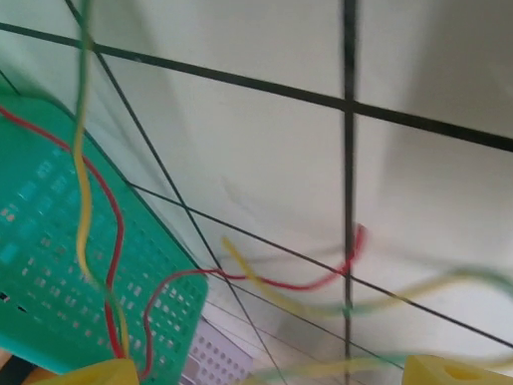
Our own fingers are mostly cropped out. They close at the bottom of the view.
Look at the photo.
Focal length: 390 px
the teal basket near (16, 289) horizontal side vs hand ... left
the teal basket near (16, 289) axial distance ahead of gripper ... 7 centimetres
